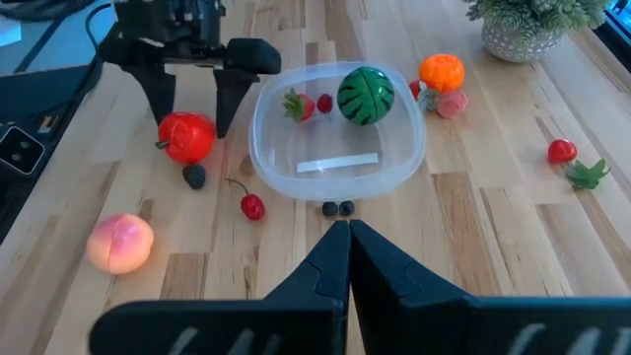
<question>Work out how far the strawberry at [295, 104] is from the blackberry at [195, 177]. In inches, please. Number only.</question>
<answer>5.5</answer>
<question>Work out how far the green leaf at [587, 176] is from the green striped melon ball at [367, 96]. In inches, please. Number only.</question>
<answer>9.2</answer>
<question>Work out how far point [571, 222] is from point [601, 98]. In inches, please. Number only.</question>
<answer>7.7</answer>
